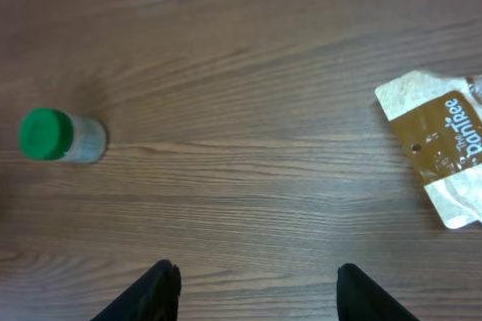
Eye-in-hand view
the jar near (63, 136) aperture needed (mm): 62
